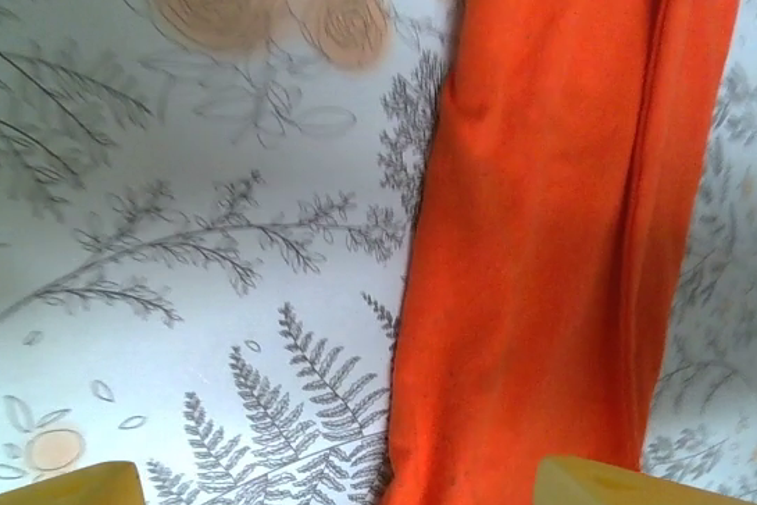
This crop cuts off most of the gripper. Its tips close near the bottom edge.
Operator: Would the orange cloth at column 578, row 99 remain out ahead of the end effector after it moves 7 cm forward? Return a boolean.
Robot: true
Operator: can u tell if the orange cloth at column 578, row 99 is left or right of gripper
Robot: right
